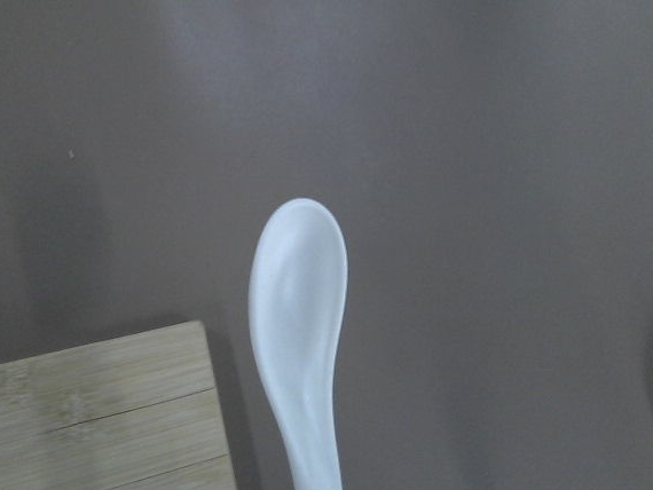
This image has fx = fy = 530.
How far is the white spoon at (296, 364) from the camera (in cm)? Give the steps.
Physical size ≈ 2.5 cm
Opposite edges: (257, 364), (333, 364)
Apparent size = 333 - 257 = 76 px
Depth = focal length × physical size / apparent size = 530 × 2.5 / 76 = 17.4 cm
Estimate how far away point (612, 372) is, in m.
0.326
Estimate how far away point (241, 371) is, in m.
0.274
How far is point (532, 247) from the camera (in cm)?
33.4
